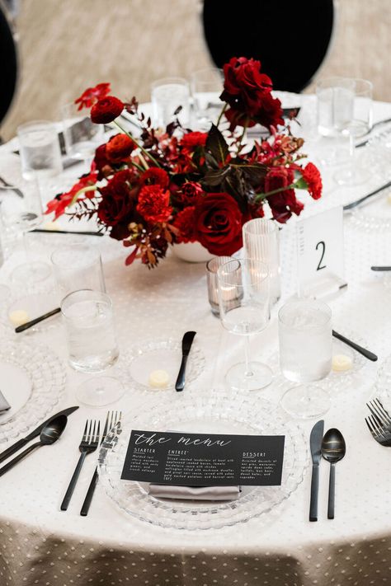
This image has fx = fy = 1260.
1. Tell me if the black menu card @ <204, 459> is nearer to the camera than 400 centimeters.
Yes.
